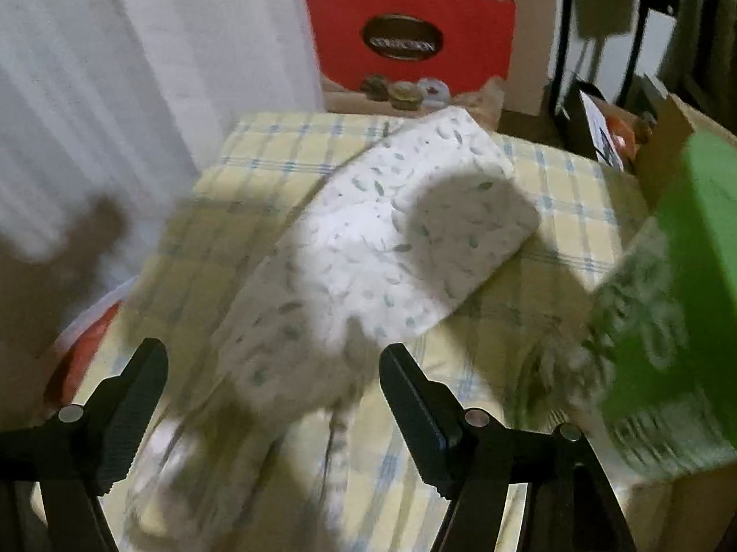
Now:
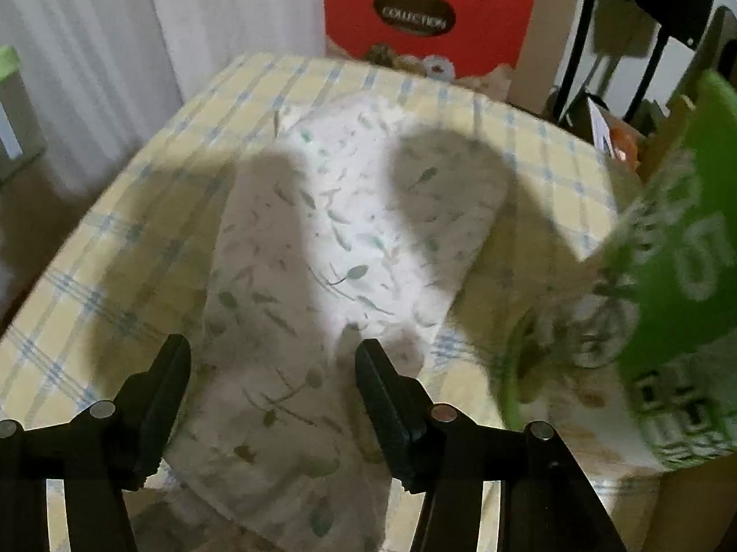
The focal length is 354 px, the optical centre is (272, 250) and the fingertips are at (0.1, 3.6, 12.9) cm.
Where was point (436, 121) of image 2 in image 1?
[443, 168]
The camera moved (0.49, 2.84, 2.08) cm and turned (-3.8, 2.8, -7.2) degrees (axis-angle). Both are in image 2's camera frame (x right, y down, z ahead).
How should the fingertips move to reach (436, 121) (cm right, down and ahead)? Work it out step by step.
Same point in image 1: (443, 168)
Lens distortion: too large to triangulate
Depth: about 21.3 cm
Right of the camera: about 11.3 cm
Down from the camera: about -8.8 cm
From the fingertips = (right, down, depth) - fingertips = (11.3, -8.8, 21.3) - (0.1, 3.6, 12.9) = (11.2, -12.4, 8.4) cm
Between the fingers? no
